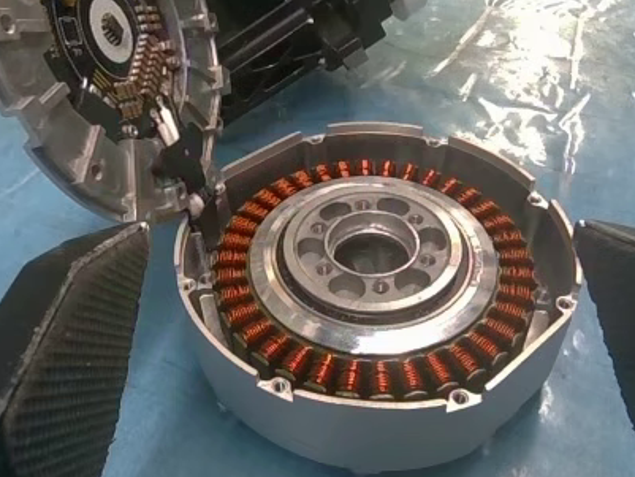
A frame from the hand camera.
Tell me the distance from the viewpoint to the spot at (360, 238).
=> Relative to the camera, the spot at (360, 238) sits at a depth of 157 mm.
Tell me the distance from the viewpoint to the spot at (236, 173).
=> Relative to the camera, the spot at (236, 173) sits at a depth of 169 mm.
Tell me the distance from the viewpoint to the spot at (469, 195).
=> Relative to the camera, the spot at (469, 195) sits at a depth of 165 mm.
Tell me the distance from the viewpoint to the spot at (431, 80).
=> Relative to the camera, the spot at (431, 80) sits at a depth of 262 mm.
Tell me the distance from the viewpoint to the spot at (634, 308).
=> Relative to the camera, the spot at (634, 308) sits at a depth of 86 mm.
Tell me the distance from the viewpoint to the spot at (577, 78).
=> Relative to the camera, the spot at (577, 78) sits at a depth of 261 mm.
